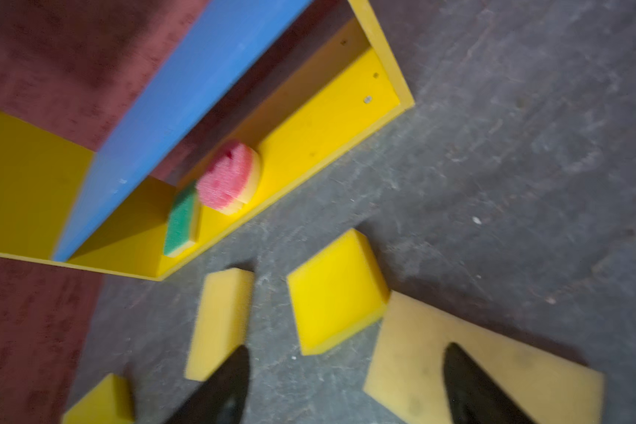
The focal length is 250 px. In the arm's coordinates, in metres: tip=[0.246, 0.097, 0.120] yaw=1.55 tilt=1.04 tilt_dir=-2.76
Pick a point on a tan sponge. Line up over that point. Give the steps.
Tan sponge: pixel (415, 347)
Spot straight below the gripper: (417, 350)
Error right in the image ≈ -0.002 m
Error up in the image ≈ 0.002 m
Image right, in the arm's axes = (cos(yaw), sin(yaw)) = (cos(1.55), sin(1.55)) = (0.021, 1.000)
Image up, in the arm's axes = (-sin(yaw), cos(yaw)) = (-1.000, 0.021)
Move = error right × image right + error up × image up = -0.002 × (0.021, 1.000) + 0.002 × (-1.000, 0.021) = (-0.002, -0.002) m
Target = tip + move = (0.246, 0.097) + (-0.002, -0.002) = (0.244, 0.095) m
Length of the move = √((-0.002)² + (-0.002)²) = 0.003 m
Lined up before moving (within 0.02 m)? 0.003 < 0.02, so yes
